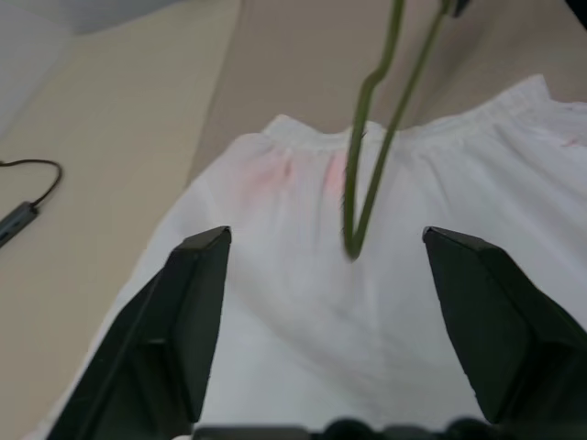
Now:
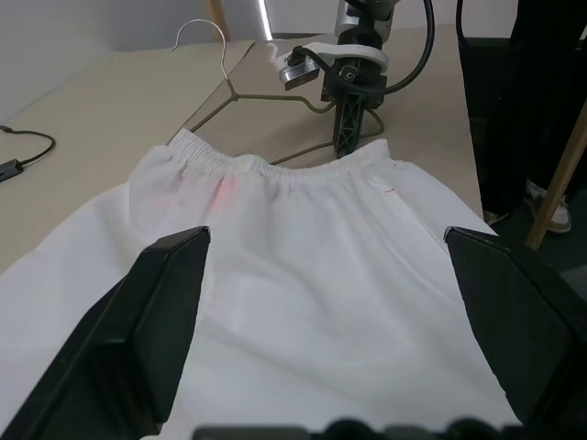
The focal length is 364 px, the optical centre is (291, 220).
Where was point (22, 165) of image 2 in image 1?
[35, 206]
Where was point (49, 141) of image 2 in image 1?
[55, 169]
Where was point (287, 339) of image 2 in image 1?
hidden
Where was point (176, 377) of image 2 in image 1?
on the gripper
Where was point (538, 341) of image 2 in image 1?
on the gripper
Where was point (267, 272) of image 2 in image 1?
hidden
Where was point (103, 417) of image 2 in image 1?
on the gripper
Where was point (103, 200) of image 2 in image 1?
[165, 231]
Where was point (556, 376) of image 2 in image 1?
on the gripper
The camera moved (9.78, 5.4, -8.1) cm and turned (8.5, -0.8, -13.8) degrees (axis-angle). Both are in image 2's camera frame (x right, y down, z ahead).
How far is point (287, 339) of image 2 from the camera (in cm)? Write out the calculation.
Match in image 1: hidden, so can't triangulate
Depth by eye: about 24.9 cm
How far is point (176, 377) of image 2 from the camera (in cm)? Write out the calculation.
Match in image 1: it moves with the camera, so can't triangulate
Depth by eye: about 7.6 cm
